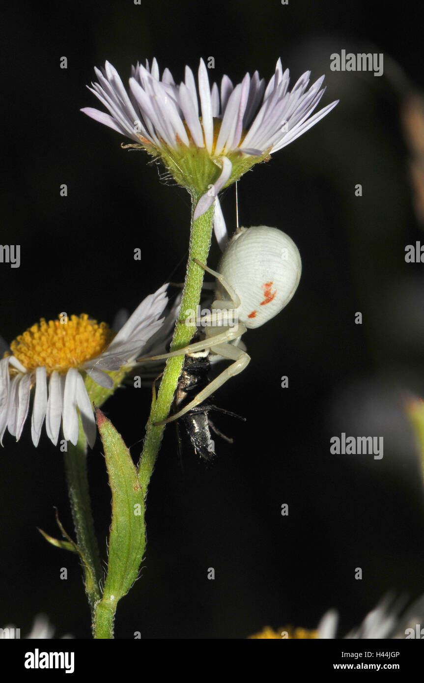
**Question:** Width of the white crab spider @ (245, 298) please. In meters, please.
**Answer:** 0.007 meters

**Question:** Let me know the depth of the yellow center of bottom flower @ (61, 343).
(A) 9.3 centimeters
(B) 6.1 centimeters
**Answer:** (B)

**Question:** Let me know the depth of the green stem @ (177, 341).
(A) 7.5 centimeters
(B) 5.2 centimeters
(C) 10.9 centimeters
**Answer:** (B)

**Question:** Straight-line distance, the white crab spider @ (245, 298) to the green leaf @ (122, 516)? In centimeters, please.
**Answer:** 1.8 centimeters

